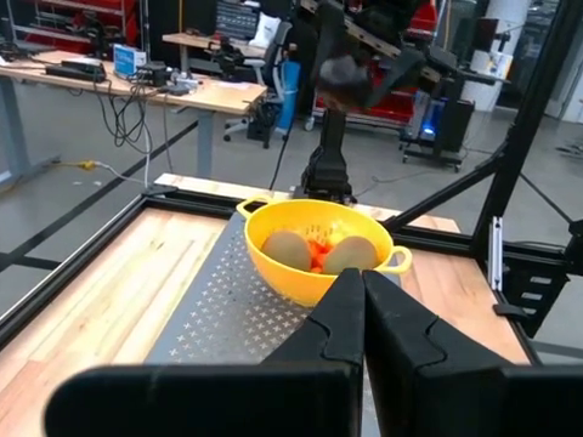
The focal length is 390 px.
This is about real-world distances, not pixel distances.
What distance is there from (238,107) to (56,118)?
2.600 metres

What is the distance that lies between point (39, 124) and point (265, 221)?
155.10 inches

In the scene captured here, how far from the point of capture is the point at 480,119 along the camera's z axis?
4.595 metres

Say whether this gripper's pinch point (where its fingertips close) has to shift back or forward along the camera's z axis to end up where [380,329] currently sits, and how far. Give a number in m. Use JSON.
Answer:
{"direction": "back", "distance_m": 0.029}

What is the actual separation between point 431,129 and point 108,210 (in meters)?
3.161

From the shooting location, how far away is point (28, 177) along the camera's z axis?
277.4cm

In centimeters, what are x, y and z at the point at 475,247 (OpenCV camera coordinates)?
(40.2, 6.2, 82.5)

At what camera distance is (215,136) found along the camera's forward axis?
391.0 centimetres

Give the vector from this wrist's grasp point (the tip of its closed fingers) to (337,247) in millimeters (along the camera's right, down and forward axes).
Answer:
(29, 10, 303)

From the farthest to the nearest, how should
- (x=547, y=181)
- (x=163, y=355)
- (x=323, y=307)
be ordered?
(x=547, y=181)
(x=163, y=355)
(x=323, y=307)

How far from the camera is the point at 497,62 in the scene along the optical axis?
3.529 m

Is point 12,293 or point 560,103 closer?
point 12,293

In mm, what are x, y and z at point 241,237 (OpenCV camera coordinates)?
(-63, 24, 511)

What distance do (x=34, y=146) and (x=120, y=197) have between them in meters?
1.064

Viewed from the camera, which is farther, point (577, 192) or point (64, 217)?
point (577, 192)

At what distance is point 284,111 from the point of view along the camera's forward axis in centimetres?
398.5

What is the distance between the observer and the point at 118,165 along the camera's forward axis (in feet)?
10.114

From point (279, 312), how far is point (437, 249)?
1.822 ft

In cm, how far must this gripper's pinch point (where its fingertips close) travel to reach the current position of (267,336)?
27.3

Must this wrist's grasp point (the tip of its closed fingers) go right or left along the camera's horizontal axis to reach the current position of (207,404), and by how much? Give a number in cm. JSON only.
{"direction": "left", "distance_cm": 2.7}

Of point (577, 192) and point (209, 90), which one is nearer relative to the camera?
point (209, 90)

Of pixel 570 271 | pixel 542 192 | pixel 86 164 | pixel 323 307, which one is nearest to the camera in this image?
pixel 323 307

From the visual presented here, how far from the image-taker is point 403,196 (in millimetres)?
3236

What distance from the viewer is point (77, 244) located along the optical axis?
218.1 cm

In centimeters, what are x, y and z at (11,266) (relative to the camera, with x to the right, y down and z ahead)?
(-131.5, 22.7, 196.2)

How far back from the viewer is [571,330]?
190.7 centimetres

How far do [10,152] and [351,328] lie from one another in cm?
318.9
